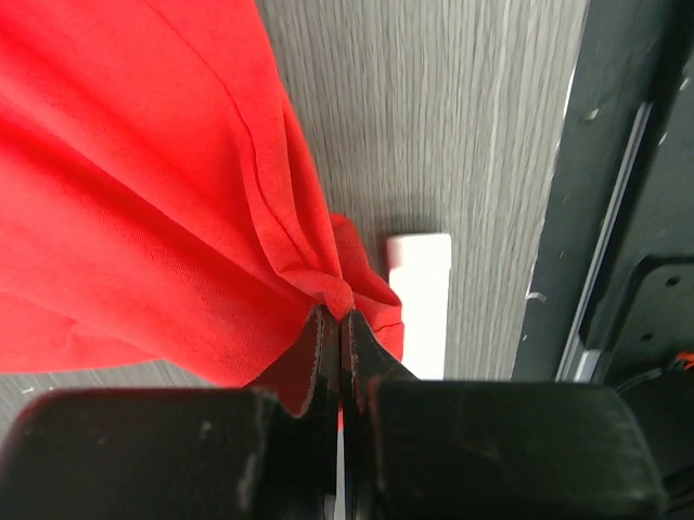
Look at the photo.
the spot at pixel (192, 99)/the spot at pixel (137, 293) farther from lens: The spot at pixel (137, 293).
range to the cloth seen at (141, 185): 6.5 inches.
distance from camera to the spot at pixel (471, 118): 7.0 inches.
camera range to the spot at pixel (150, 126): 6.3 inches.
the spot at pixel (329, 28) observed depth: 6.3 inches.
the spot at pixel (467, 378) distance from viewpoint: 10.9 inches.
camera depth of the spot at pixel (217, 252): 7.1 inches.
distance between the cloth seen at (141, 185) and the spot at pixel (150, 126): 0.9 inches.
